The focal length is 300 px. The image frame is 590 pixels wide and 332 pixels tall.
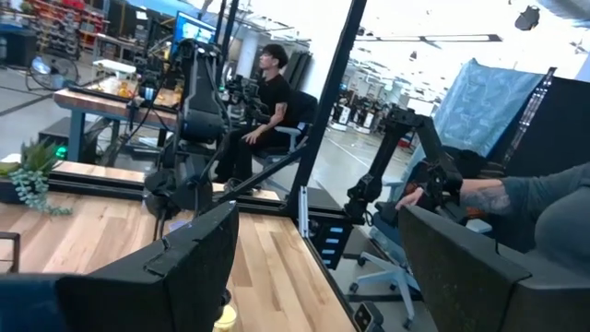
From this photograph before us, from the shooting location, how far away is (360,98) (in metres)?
4.89

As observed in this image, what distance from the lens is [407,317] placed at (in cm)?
212.7

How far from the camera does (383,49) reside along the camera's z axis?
4.79 metres

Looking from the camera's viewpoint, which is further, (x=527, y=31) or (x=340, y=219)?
(x=527, y=31)

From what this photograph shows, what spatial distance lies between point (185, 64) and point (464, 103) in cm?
241.1

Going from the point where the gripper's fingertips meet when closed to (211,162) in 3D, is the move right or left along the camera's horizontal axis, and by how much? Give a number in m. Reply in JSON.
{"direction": "left", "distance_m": 0.155}

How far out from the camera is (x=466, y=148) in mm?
2407

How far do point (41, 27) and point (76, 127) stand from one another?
3.80 metres

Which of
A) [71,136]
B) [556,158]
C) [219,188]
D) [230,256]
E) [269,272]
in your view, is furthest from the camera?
[556,158]

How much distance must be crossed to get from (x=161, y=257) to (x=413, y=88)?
16.700 feet

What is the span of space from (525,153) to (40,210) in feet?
8.55

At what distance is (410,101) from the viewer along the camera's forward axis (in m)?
4.69

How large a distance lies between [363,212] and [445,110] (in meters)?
1.92

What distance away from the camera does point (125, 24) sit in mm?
4135

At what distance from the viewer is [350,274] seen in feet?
8.00

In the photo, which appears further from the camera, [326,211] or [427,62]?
[427,62]

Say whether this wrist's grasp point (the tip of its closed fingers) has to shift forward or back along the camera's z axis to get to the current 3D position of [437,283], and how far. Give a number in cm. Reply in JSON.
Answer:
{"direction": "back", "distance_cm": 2.5}

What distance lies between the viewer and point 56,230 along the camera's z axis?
0.59m

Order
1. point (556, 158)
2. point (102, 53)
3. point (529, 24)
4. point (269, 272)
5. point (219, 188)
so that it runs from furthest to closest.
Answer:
point (102, 53), point (529, 24), point (556, 158), point (219, 188), point (269, 272)

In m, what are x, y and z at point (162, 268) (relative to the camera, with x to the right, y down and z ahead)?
(-0.028, 0.021, 0.062)

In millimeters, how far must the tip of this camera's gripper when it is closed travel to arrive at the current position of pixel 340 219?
960

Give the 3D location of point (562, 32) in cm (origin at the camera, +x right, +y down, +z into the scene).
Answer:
(282.9, -144.6, 314.9)

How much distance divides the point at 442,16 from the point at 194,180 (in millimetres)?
4801

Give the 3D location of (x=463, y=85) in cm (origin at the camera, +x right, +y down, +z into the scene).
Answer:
(135.8, -68.1, 241.9)

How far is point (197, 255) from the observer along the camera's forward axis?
0.07 metres

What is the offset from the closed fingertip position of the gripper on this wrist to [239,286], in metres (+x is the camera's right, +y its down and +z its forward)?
(-0.126, 0.219, 0.494)

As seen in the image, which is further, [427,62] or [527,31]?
[427,62]
